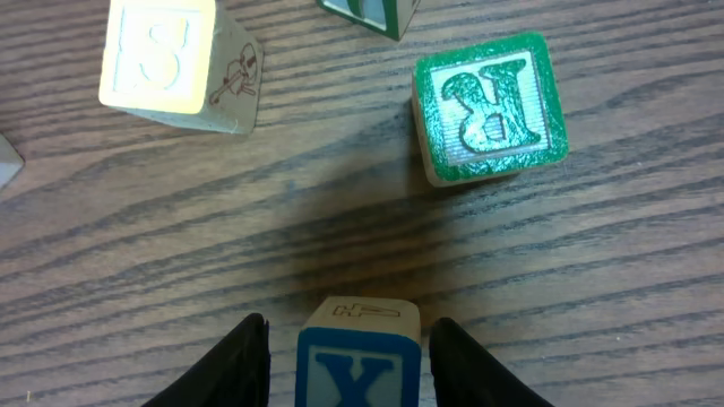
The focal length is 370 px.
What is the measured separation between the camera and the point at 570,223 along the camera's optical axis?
0.354ft

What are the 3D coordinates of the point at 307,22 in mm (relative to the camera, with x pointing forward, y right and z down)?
(119, -17, -59)

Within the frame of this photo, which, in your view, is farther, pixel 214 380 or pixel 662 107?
pixel 662 107

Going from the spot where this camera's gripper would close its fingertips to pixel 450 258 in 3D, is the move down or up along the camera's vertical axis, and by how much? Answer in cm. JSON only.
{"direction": "up", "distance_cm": 1.7}

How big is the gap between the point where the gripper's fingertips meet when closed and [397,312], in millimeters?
12

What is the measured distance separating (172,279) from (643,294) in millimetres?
148

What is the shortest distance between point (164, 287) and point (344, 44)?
102mm

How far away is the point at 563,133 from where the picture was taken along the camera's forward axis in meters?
0.079

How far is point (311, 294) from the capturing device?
0.119 meters

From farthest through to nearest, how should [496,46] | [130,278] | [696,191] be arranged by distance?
[130,278]
[696,191]
[496,46]

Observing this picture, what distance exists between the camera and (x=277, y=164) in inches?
4.74

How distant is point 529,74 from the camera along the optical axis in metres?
0.080

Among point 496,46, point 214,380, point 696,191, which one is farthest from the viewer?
point 696,191

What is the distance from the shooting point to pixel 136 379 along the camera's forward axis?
0.418 feet

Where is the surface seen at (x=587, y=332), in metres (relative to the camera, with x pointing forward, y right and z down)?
(0.107, 0.068, 0.039)

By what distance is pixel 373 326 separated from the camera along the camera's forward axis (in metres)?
0.082

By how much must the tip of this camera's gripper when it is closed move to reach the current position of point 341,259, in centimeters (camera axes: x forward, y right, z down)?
(2.3, -0.5, -1.6)

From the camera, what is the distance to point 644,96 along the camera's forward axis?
0.346 feet

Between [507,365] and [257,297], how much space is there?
0.267 feet

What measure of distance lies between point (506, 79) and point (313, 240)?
0.237 feet

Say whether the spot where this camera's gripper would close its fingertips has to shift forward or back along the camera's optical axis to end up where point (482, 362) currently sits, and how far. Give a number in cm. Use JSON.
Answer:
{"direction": "back", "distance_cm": 2.6}

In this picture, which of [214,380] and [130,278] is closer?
[214,380]

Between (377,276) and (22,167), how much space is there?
0.135 metres

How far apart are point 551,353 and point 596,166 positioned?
0.187ft

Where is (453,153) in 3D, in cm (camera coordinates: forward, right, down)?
(8.3, 2.1, -1.1)

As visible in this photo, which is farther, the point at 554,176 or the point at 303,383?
the point at 554,176

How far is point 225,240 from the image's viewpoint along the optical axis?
4.84 inches
